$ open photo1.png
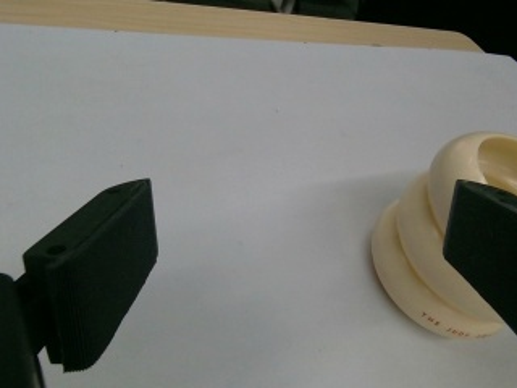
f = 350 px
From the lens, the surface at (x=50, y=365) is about 16.7 cm away.
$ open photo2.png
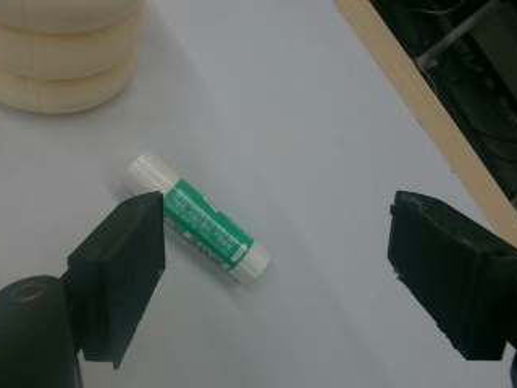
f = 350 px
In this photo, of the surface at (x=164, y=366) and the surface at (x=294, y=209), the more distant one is the surface at (x=294, y=209).
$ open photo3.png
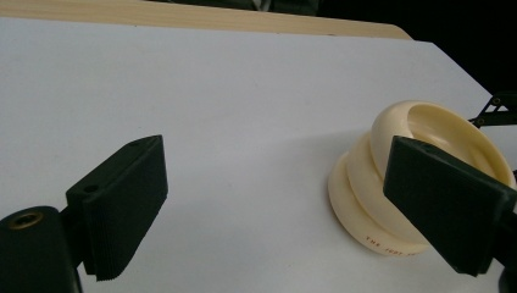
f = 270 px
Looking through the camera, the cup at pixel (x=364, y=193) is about 19.8 cm away.
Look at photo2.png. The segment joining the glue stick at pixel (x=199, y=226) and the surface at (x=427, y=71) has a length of 172.1 cm.
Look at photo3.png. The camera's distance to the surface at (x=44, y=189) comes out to 18.5 cm.
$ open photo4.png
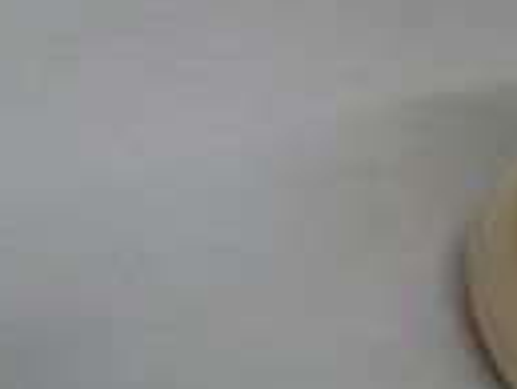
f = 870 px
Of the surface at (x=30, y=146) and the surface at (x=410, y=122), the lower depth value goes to the surface at (x=30, y=146).
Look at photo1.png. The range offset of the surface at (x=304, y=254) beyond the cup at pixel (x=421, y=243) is 4.4 cm.
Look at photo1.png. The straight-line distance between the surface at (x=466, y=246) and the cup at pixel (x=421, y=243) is 10.5 cm.
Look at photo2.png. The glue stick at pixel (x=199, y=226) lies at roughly 19.6 cm from the camera.
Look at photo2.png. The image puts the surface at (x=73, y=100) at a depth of 19.1 cm.
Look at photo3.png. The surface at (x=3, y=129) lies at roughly 20.1 cm from the camera.
